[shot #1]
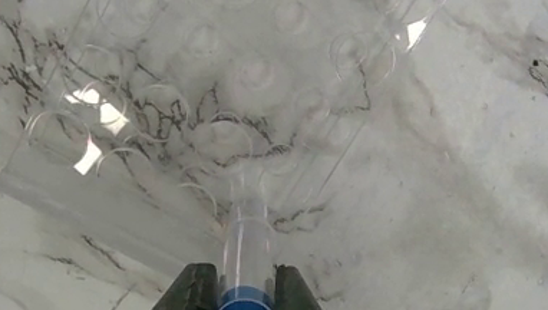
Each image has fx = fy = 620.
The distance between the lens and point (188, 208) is 7.9 inches.
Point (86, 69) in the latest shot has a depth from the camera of 7.4 inches.
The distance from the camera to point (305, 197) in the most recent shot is 7.9 inches.
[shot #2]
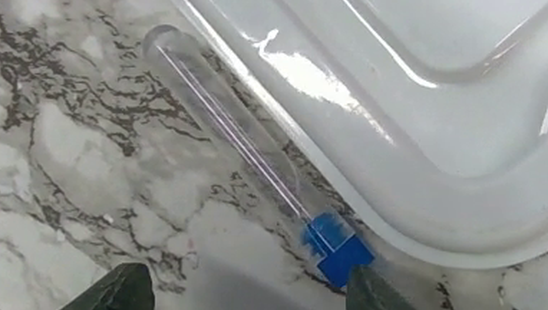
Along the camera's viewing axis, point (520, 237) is 5.4 inches out.
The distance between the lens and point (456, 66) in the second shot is 5.6 inches.
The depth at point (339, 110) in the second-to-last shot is 7.7 inches.
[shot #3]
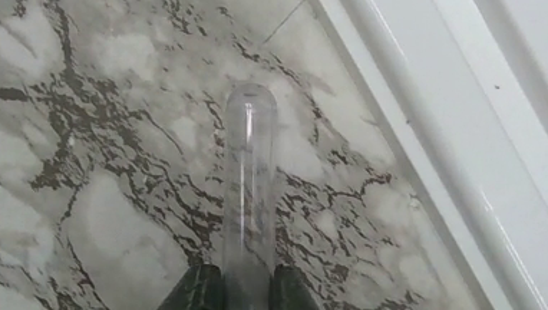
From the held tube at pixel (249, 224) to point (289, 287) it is 1.3 inches.
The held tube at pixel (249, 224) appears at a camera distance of 6.0 inches.
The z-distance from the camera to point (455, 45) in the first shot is 7.5 inches.
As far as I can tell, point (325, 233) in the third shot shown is 6.1 inches from the camera.
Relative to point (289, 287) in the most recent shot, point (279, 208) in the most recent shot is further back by 1.3 inches.
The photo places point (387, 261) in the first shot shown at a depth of 8.2 inches.
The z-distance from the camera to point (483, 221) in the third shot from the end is 8.1 inches.
